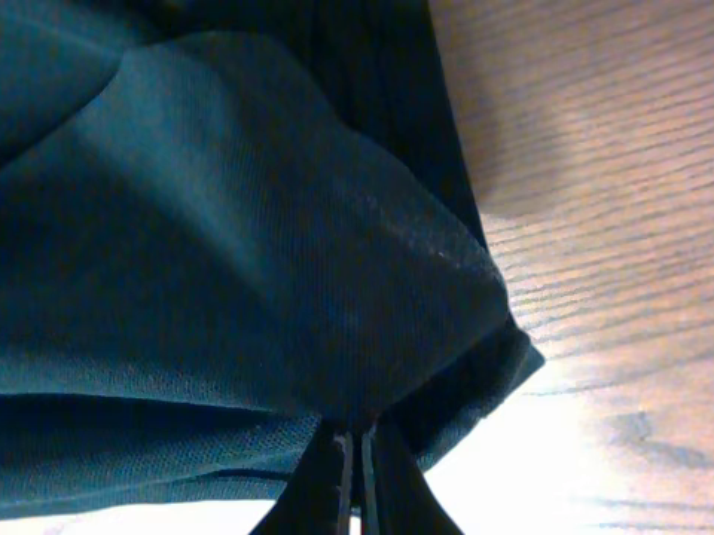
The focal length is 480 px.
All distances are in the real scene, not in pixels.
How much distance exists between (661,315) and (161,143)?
0.19m

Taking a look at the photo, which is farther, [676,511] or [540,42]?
[676,511]

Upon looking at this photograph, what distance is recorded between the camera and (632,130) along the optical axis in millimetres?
163

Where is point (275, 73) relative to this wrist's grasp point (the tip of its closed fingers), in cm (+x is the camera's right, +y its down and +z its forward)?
(-2.5, -9.6, 5.6)

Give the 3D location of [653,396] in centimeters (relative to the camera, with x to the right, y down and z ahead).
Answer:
(12.2, 5.3, 19.7)

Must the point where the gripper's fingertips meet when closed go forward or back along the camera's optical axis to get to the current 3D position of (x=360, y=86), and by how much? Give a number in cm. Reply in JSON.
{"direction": "forward", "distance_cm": 6.3}

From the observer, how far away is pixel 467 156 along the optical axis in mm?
172

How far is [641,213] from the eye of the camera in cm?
17.2

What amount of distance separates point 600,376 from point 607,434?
0.098 feet

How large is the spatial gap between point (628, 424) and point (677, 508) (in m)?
0.05

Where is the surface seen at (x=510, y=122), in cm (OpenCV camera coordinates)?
(5.3, -5.0, 16.6)

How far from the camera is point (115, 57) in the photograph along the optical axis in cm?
16.1

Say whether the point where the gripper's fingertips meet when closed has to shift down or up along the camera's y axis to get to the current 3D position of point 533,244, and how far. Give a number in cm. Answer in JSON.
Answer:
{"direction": "up", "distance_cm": 4.3}

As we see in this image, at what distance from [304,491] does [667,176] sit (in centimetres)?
16.7

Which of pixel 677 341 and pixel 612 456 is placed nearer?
pixel 677 341

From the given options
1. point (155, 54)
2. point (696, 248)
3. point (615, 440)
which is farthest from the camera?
point (615, 440)

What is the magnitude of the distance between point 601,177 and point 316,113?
10.2 cm

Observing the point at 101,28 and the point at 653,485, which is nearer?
the point at 101,28

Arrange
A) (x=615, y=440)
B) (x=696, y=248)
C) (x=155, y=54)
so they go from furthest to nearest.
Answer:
(x=615, y=440), (x=696, y=248), (x=155, y=54)

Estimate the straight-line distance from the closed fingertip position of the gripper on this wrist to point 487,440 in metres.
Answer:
0.14

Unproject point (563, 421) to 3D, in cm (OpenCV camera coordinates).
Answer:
(8.8, 6.6, 20.6)

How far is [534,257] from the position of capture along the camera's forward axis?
0.18m

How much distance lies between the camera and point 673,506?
0.708 feet

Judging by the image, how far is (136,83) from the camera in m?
0.16

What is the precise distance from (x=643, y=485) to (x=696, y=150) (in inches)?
5.76

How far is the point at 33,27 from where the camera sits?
159 mm

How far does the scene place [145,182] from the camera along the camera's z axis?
6.51 inches
